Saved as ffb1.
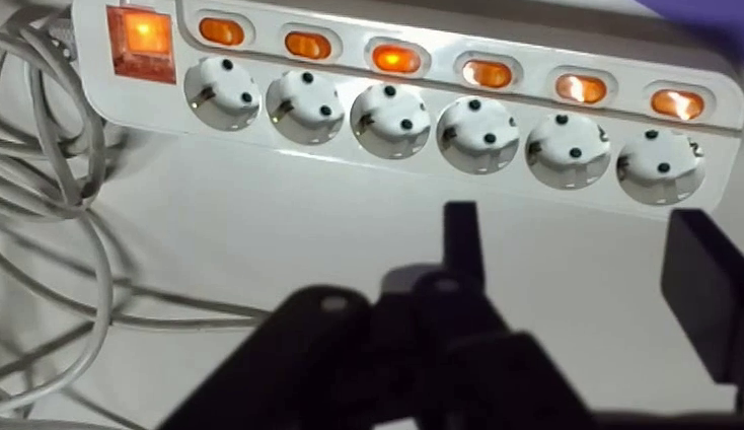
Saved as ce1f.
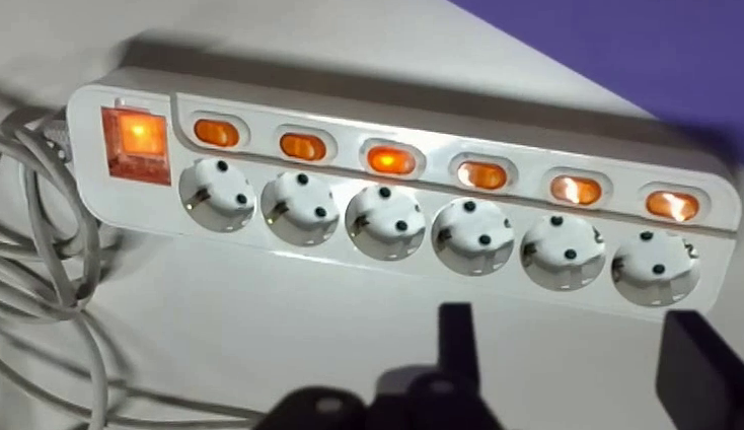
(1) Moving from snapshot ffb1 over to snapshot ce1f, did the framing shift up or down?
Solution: up
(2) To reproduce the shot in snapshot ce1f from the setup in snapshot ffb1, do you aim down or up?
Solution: up
